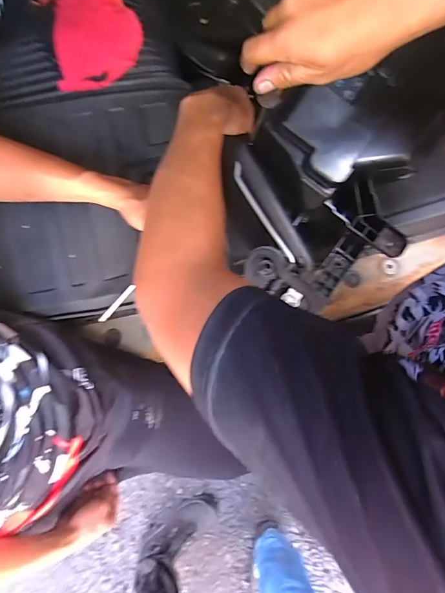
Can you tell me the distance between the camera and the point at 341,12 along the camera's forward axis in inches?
9.80

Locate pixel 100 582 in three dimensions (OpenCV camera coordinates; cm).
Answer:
(-40.2, 93.1, 132.5)

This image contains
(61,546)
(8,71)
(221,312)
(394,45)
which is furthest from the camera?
(61,546)

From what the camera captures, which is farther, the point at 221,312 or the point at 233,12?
the point at 233,12

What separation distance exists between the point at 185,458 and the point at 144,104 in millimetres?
545

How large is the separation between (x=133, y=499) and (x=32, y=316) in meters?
1.050

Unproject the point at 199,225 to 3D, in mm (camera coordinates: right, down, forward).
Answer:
(-18, -57, 280)

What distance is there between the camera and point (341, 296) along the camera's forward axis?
667 mm

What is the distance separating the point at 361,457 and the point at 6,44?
2.243 feet

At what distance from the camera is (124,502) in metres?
1.341

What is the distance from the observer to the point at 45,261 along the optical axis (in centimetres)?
53.2

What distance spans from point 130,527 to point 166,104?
135.9 centimetres

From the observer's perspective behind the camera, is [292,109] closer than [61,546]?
Yes

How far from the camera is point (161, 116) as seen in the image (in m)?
0.535

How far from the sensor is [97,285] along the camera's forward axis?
1.774 ft

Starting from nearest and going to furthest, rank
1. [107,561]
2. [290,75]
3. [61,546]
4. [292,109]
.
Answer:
[290,75]
[292,109]
[61,546]
[107,561]

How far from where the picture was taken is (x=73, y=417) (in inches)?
20.54

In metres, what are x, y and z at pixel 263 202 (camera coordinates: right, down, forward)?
(0.060, -0.141, 0.518)

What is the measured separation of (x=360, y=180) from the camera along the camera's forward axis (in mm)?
488

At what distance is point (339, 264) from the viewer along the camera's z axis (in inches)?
20.44

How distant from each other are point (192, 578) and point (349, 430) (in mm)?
1452

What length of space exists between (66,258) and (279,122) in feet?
1.159

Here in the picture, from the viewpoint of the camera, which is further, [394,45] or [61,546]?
[61,546]
